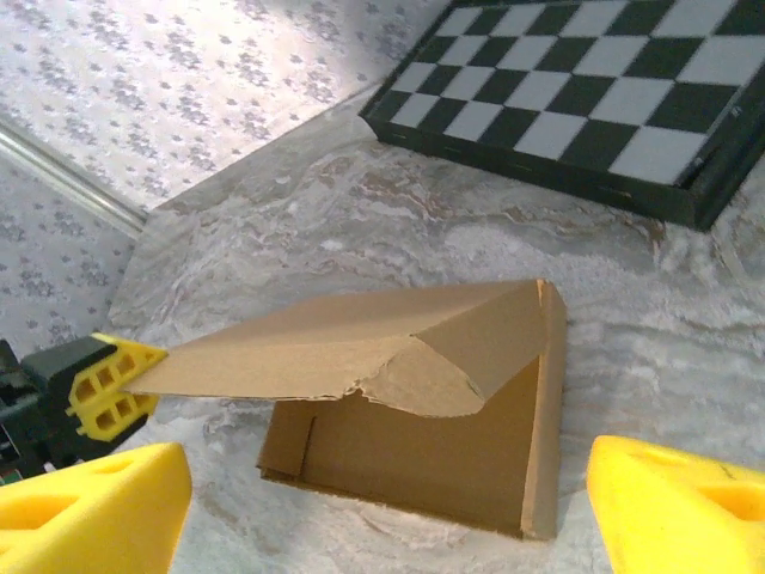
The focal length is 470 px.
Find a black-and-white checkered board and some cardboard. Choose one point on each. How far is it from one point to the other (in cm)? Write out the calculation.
Black-and-white checkered board: pixel (614, 86), depth ≈ 33.5 cm
Cardboard: pixel (418, 395), depth ≈ 17.0 cm
Offset across the image ≈ 24.1 cm
Depth offset = 33.5 - 17.0 = 16.5 cm
Total distance = sqrt(offset across the image^2 + depth offset^2) = sqrt(24.1^2 + 16.5^2) = 29.2 cm
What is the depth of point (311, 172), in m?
0.59
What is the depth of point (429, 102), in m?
0.45
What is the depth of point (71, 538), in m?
0.06
